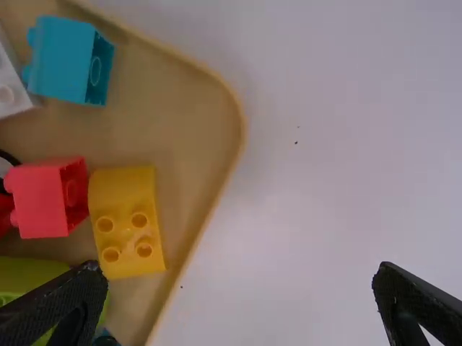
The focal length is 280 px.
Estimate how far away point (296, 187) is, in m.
0.174
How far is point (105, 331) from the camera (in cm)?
17.4
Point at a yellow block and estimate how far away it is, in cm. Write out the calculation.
Position in the image: (126, 224)
Opposite edges: (119, 168), (131, 277)
Apparent span = √((131 - 119)² + (277 - 168)²) = 110 px
Actual span ≈ 5.8 cm
Distance = focal length × actual span / apparent span = 280 × 5.8 / 110 = 14.8 cm
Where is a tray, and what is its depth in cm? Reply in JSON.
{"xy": [188, 116], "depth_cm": 15.4}
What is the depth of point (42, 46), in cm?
11.8
